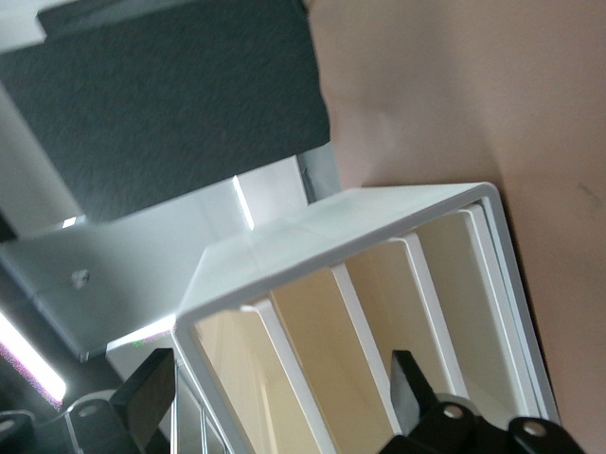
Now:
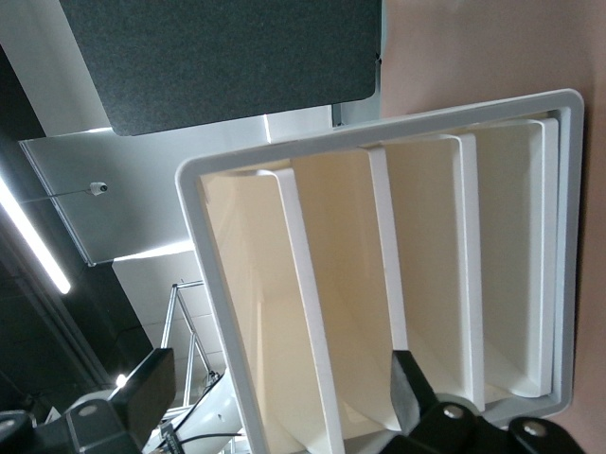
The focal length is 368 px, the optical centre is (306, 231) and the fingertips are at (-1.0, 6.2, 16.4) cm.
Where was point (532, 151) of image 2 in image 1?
[469, 232]
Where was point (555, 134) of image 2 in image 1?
[483, 219]
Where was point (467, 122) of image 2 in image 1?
[407, 227]
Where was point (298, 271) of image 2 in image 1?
[293, 384]
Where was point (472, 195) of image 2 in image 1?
[428, 282]
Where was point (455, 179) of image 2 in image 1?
[411, 270]
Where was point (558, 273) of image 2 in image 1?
[518, 328]
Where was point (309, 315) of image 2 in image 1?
[306, 410]
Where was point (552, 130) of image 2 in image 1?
[479, 216]
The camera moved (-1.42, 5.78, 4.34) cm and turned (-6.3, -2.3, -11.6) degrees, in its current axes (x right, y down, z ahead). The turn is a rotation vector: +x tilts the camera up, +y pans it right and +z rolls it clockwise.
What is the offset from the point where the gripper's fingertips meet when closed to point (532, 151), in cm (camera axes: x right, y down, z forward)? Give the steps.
Match in image 1: (469, 232)
Lens distortion: small
Without the rotation = (469, 232) rotated by (6.3, 2.3, 11.6) degrees = (488, 226)
Parallax in y = 226 - 151 = 75 px
Pixels from centre = 226 - 231 = -5 px
Depth = (focal length * move down - pixels from centre * move ahead) / parallax = (368 * 5.78 - (-5) * 4.34) / 75 = (2127.04 - (-21.7)) / 75 = 2148.74 / 75 = 28.6 cm
Right of the camera ≈ 17.8 cm
Down from the camera ≈ -6.3 cm
Offset = (right, down, depth) - fingertips = (17.8, -6.3, 28.6) - (-1.0, 6.2, 16.4) = (18.8, -12.5, 12.2) cm
Between the fingers? no
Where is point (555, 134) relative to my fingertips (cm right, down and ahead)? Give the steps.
Match in image 1: (483, 219)
Lens distortion: small
Without the rotation = (483, 219) rotated by (6.3, 2.3, 11.6) degrees = (505, 216)
Parallax in y = 216 - 134 = 82 px
Pixels from centre = 216 - 231 = -15 px
Depth = (focal length * move down - pixels from centre * move ahead) / parallax = (368 * 5.78 - (-15) * 4.34) / 82 = (2127.04 - (-65.1)) / 82 = 2192.14 / 82 = 26.7 cm
Right of the camera ≈ 18.3 cm
Down from the camera ≈ -7.1 cm
Offset = (right, down, depth) - fingertips = (18.3, -7.1, 26.7) - (-1.0, 6.2, 16.4) = (19.3, -13.3, 10.3) cm
Between the fingers? no
